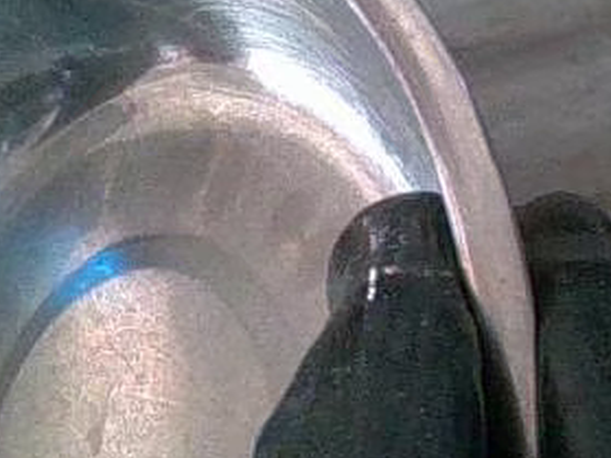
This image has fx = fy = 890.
Measured from the camera, the closer of point <93, 318> and point <244, 426> is point <244, 426>.
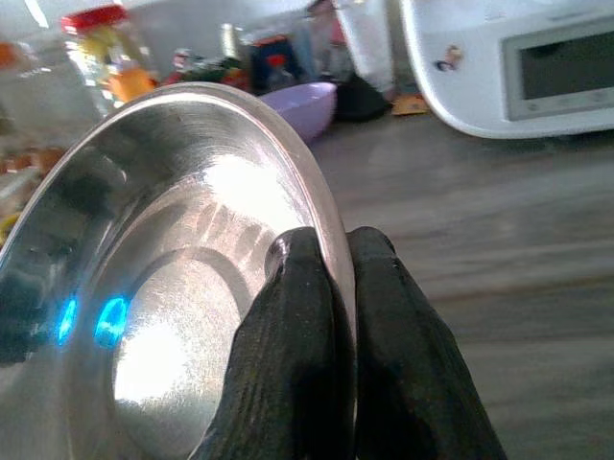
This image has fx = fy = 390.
Measured from the camera, the closer of point <249, 126> and point <172, 263> is point <249, 126>.
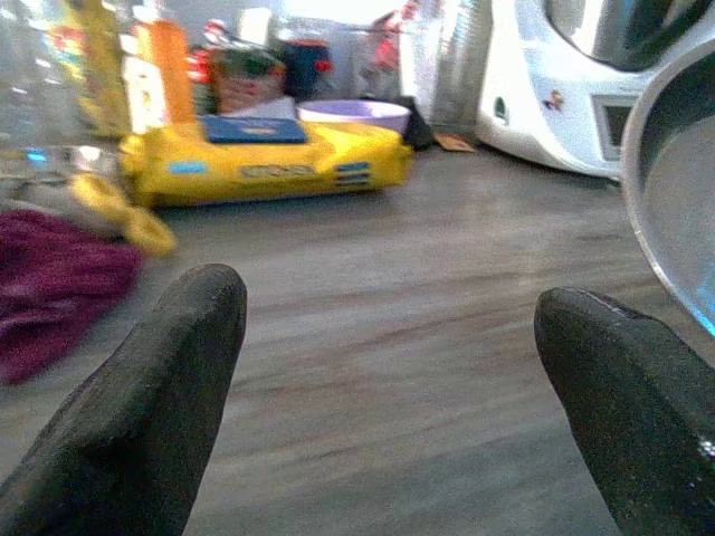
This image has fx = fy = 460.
Measured from the camera, the closer of point <505, 26> and point <188, 321> is point <188, 321>.
